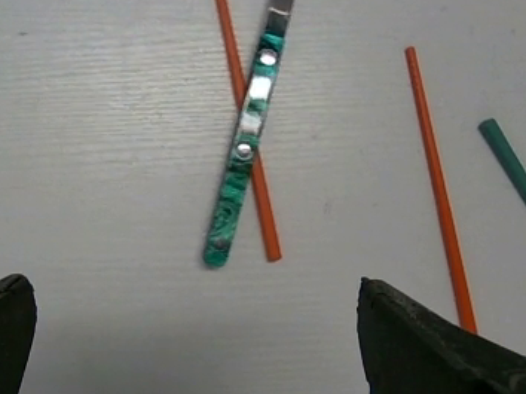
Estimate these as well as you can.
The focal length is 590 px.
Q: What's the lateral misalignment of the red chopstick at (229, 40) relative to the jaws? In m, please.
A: Right 0.011m.
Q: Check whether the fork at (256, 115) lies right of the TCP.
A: Yep.
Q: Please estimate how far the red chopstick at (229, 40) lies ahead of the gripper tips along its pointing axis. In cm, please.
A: 16.9cm.
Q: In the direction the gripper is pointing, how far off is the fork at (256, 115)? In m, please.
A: 0.135m.
